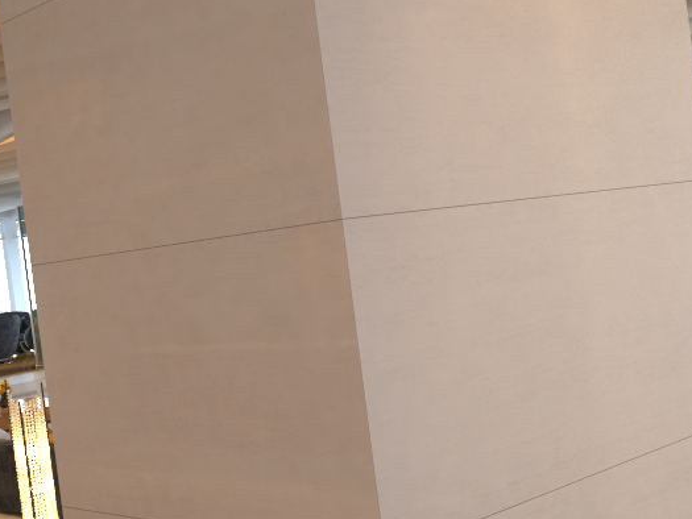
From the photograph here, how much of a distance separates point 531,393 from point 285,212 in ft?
2.15

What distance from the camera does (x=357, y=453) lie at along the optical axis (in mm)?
2187

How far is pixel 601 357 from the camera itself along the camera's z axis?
2.61m

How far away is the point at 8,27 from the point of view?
121 inches

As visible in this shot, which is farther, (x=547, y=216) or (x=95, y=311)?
(x=95, y=311)

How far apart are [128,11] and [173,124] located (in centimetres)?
29

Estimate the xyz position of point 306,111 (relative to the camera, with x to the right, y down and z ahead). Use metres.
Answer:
(-0.07, -0.28, 2.19)

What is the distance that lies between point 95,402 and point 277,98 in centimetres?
105

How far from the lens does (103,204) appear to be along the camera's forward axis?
2.80 meters

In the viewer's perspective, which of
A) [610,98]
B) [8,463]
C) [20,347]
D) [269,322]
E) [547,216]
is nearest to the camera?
[269,322]

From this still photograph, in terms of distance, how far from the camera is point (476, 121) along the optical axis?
2.40 metres

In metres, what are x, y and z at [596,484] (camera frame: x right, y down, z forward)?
(0.56, 0.50, 2.57)

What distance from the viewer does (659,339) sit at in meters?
2.76

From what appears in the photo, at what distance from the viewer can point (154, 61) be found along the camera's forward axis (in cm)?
257

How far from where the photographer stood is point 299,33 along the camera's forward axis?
7.17 feet

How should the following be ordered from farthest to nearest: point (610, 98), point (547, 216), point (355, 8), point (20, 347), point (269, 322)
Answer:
point (20, 347) → point (610, 98) → point (547, 216) → point (269, 322) → point (355, 8)

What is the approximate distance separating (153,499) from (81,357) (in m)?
0.42

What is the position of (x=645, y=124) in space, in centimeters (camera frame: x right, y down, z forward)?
(73, -33, 279)

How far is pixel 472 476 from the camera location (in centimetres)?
232

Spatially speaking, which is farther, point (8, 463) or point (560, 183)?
point (8, 463)

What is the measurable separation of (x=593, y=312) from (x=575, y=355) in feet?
0.39

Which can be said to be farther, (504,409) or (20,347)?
(20,347)

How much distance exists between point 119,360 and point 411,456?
2.93 feet
